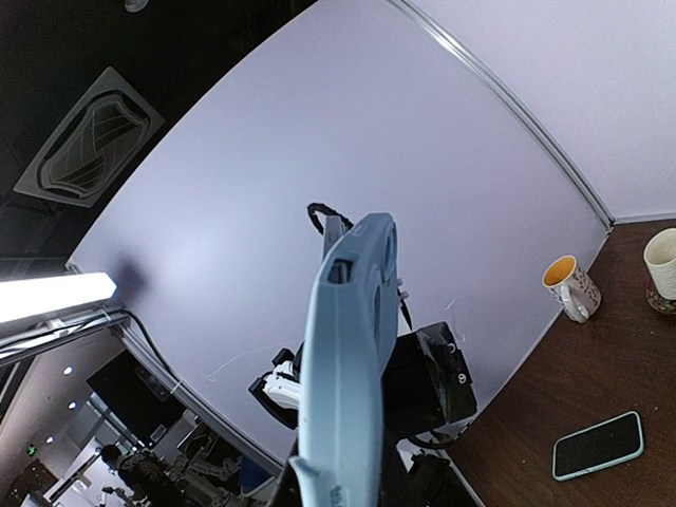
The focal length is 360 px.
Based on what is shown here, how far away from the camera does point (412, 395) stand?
0.220m

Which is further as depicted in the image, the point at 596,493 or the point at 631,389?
the point at 631,389

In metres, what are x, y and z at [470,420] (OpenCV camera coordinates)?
(0.284, 0.379, 0.705)

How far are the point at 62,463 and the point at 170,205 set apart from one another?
463.6 centimetres

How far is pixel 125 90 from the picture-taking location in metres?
1.818

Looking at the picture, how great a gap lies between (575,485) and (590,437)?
7.8 cm

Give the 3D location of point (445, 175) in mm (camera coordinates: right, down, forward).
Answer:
(226, -166, 762)

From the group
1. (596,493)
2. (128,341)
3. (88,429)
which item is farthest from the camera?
(88,429)

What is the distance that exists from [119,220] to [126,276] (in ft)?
0.410

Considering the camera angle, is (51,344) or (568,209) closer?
(51,344)

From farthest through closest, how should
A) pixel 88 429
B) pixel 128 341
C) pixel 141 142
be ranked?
1. pixel 88 429
2. pixel 141 142
3. pixel 128 341

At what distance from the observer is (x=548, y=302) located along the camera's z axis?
30.63 inches

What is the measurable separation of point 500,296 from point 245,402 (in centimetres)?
61.7

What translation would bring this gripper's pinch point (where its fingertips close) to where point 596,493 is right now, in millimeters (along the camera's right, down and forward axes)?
(351, 284, 239)

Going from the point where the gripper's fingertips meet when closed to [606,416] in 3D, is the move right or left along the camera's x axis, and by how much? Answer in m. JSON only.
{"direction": "right", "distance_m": 0.415}

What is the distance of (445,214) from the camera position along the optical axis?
760 millimetres

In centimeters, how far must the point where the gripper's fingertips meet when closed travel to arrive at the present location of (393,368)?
14.3

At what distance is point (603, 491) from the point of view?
0.325 m

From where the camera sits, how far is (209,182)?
71.0 cm

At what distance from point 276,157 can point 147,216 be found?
309mm

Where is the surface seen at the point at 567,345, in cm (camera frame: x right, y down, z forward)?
(46.2, 19.6, 62.2)

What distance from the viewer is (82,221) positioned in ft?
8.601

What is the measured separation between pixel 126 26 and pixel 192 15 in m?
0.544

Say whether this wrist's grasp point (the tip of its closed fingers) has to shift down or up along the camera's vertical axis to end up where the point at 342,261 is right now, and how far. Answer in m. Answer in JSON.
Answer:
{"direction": "up", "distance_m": 0.051}

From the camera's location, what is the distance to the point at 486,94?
779 millimetres

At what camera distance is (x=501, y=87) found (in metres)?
0.765

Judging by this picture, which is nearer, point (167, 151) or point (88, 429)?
point (167, 151)
